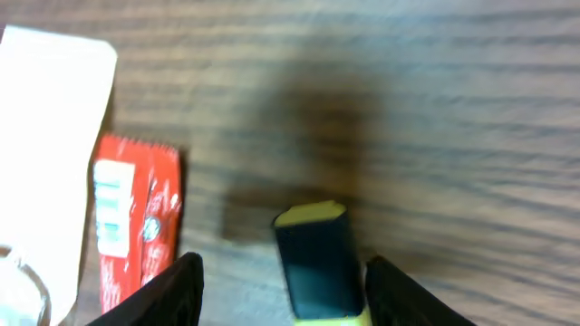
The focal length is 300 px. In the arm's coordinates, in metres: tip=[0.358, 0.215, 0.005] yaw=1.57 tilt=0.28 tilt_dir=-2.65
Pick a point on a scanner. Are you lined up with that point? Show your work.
Scanner: pixel (317, 263)
Going straight down, the gripper lands at: (286, 269)
Gap right in the picture ≈ 0.010 m
Gap up in the picture ≈ 0.005 m
Picture right, in the arm's axes = (cos(yaw), sin(yaw)) = (cos(1.57), sin(1.57)) = (0.001, 1.000)
Picture up, in the arm's axes = (-sin(yaw), cos(yaw)) = (-1.000, 0.001)
Move = gap right × picture right + gap up × picture up = 0.010 × (0.001, 1.000) + 0.005 × (-1.000, 0.001) = (-0.005, 0.010) m
Target = tip + move = (0.358, 0.215) + (-0.005, 0.010) = (0.353, 0.225) m
Distance to move = √((-0.005)² + 0.010²) = 0.011 m
Lined up (within 0.02 m)? 0.011 < 0.02, so yes
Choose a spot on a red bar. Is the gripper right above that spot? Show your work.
Red bar: pixel (137, 227)
Going straight down, the gripper lands at: (286, 269)
Gap right in the picture ≈ -0.055 m
Gap up in the picture ≈ 0.009 m
Picture right, in the arm's axes = (cos(yaw), sin(yaw)) = (cos(1.57), sin(1.57)) = (0.001, 1.000)
Picture up, in the arm's axes = (-sin(yaw), cos(yaw)) = (-1.000, 0.001)
Move = gap right × picture right + gap up × picture up = -0.055 × (0.001, 1.000) + 0.009 × (-1.000, 0.001) = (-0.009, -0.055) m
Target = tip + move = (0.358, 0.215) + (-0.009, -0.055) = (0.349, 0.160) m
Distance to move = √((-0.009)² + (-0.055)²) = 0.056 m
Lined up (within 0.02 m)? 0.056 ≥ 0.02, so no
